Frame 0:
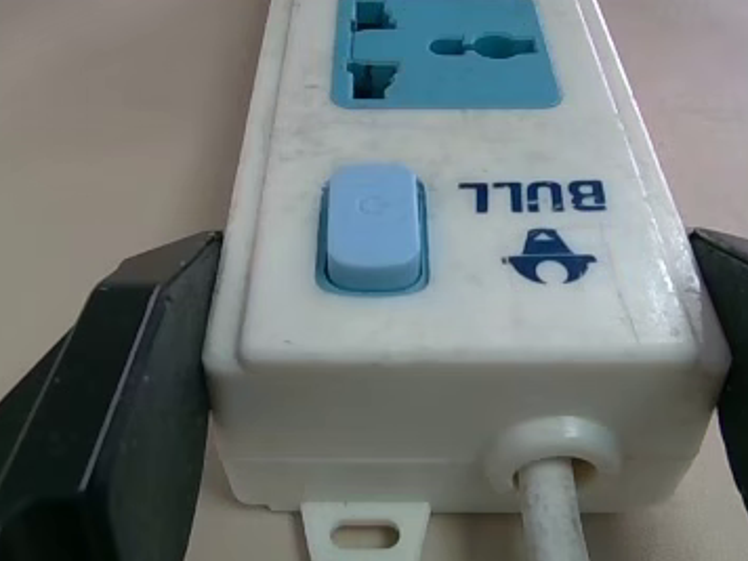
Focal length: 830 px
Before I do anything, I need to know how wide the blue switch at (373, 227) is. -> 1.2 centimetres
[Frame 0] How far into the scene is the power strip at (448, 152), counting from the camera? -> 11.1 centimetres
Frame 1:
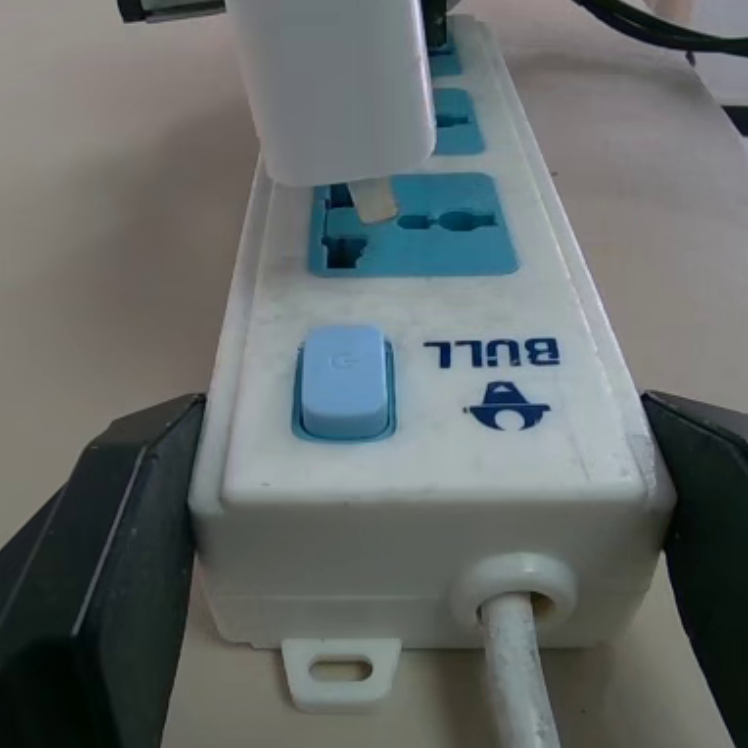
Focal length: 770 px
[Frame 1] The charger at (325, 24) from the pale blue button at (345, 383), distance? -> 4.3 centimetres
